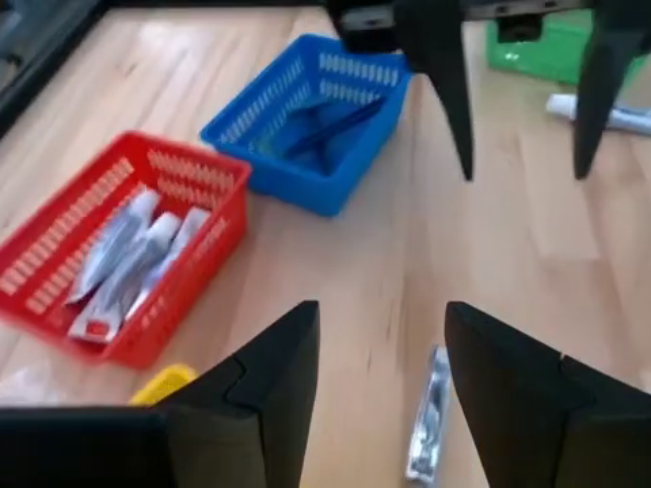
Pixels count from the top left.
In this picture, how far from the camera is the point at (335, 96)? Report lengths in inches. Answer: 16 in
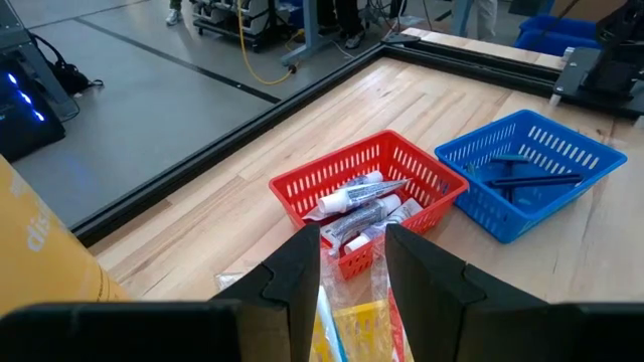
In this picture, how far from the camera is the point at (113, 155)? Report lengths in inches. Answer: 71 in
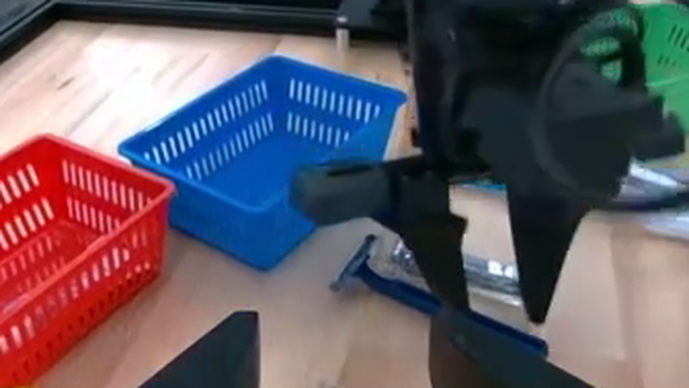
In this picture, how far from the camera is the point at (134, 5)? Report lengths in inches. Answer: 26 in
